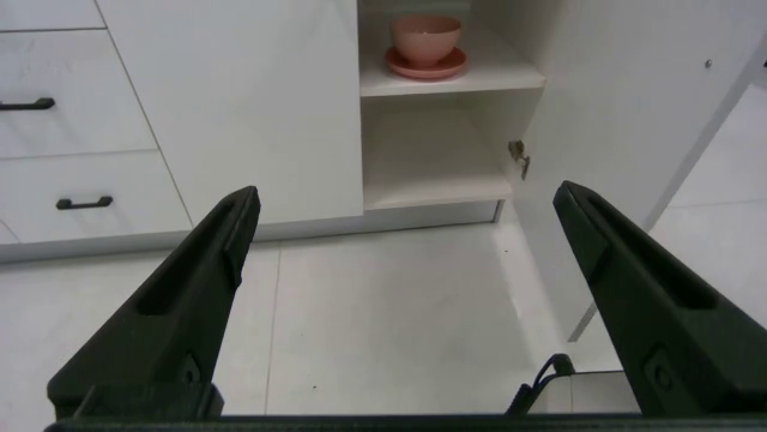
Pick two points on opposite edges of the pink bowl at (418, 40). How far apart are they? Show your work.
True size ≈ 12.4 cm
Edge pixels: (393, 40), (457, 40)
Apparent size = 457 - 393 = 64 px
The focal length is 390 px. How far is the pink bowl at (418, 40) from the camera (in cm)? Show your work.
Depth = focal length * true size / apparent size = 390 * 12.4 / 64 = 75.6 cm
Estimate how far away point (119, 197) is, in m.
0.801
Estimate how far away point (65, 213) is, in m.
0.813
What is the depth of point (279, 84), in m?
0.690
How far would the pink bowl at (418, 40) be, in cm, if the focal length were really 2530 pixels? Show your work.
Depth = focal length * true size / apparent size = 2530 * 12.4 / 64 = 490.2 cm
